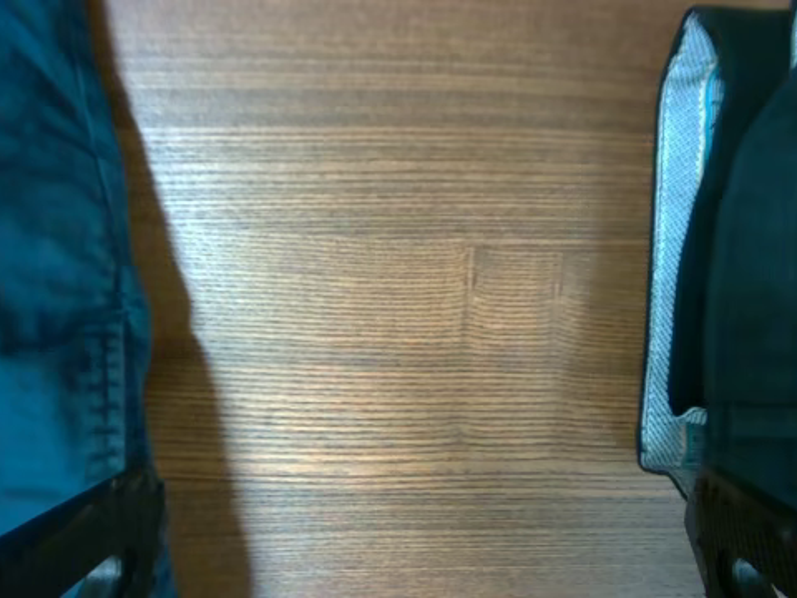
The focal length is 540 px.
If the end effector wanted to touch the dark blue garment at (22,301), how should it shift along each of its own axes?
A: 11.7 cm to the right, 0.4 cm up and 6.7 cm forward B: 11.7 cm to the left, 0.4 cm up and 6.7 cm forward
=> B
